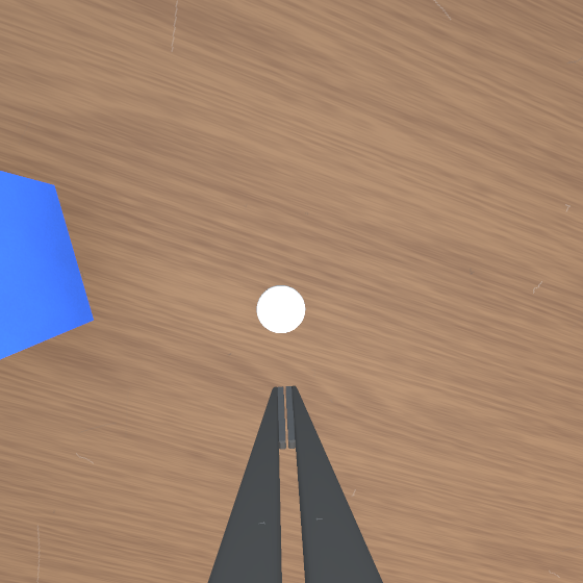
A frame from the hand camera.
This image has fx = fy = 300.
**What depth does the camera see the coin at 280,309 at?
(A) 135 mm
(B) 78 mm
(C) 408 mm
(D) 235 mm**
(A)

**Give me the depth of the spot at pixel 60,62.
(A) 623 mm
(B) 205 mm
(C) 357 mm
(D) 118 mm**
(D)

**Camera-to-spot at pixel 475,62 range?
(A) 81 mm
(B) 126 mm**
(B)

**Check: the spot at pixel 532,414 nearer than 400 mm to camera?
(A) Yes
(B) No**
(A)

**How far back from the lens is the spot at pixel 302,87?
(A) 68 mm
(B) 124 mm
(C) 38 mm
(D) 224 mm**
(B)

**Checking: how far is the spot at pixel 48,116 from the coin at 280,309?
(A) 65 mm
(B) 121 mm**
(B)

